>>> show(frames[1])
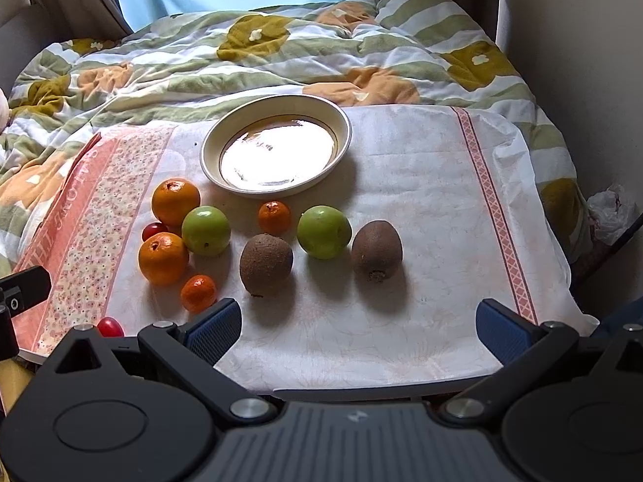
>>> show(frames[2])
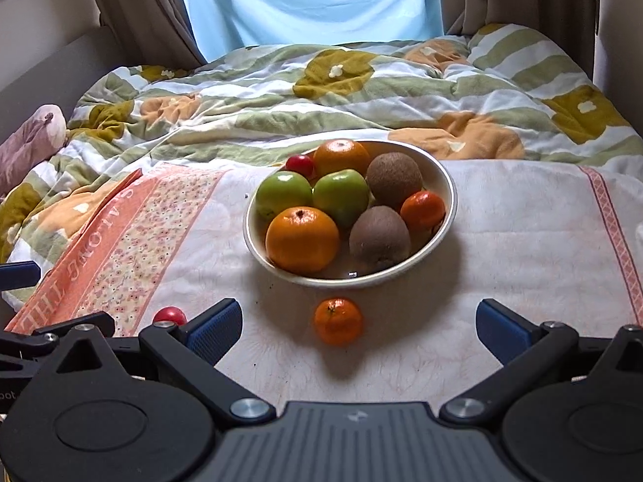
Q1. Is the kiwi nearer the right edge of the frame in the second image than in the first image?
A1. yes

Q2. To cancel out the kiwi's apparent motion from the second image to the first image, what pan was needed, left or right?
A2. left

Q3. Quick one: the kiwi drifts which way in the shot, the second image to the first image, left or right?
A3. left

